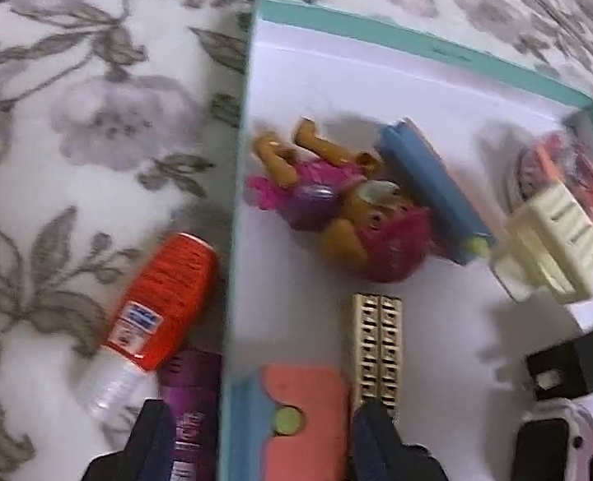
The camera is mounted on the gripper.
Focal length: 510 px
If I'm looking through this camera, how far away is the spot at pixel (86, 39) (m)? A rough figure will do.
0.24 metres.

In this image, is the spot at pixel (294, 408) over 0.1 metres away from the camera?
Yes.

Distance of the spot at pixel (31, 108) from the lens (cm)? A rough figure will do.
22 centimetres.

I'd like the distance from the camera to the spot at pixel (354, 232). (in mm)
196 millimetres.

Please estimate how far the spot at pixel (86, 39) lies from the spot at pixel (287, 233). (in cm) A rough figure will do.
15 centimetres.

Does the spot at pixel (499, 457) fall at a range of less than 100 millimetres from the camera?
No.

